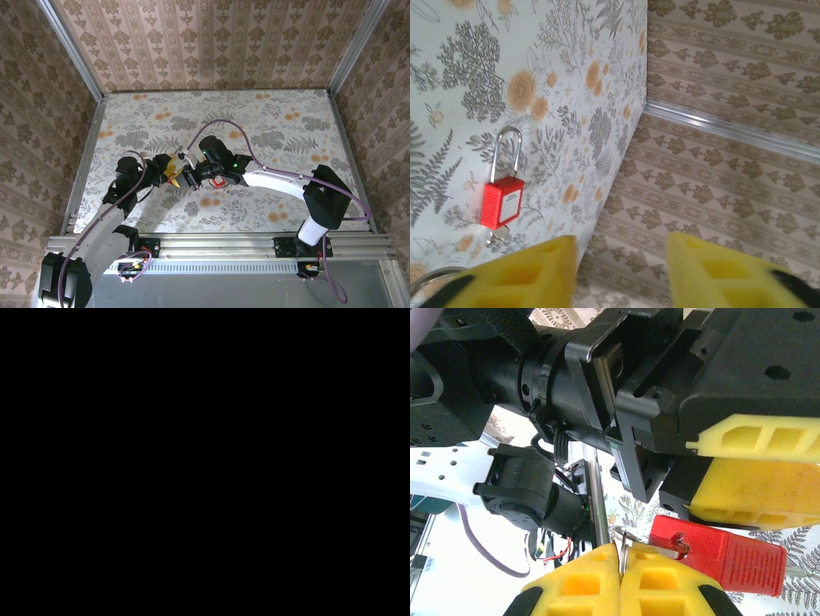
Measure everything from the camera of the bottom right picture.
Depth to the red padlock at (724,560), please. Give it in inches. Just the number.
3.6
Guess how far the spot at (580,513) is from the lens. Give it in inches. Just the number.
13.9
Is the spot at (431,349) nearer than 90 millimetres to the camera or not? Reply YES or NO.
NO.
